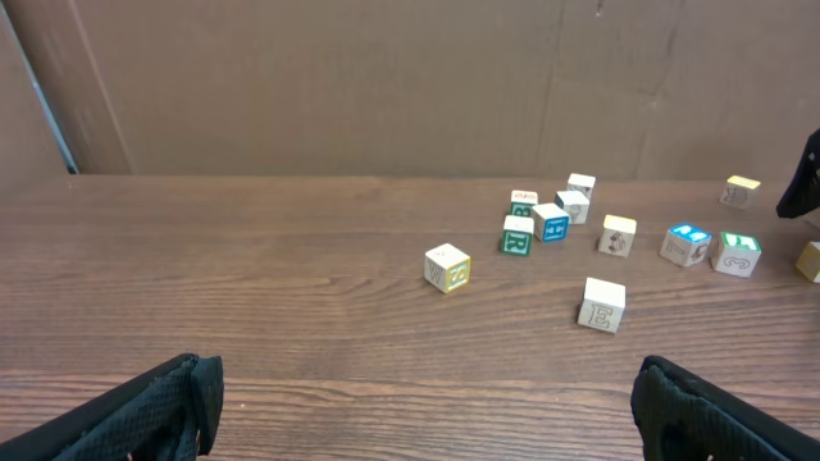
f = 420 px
In a left-right mirrored copy of this photo, which side shows the butterfly cube near [684, 249], left or right?
Left.
If the camera focused exactly on the white printed cube near [605, 293], would the cream cube near [570, 199] be blurred because it lies in front of the focus or behind the focus?
Behind the focus.
If the two objects were actually the same size, which would look bigger in the image, the cream cube near [570, 199] or the white printed cube near [605, 293]?
The white printed cube.
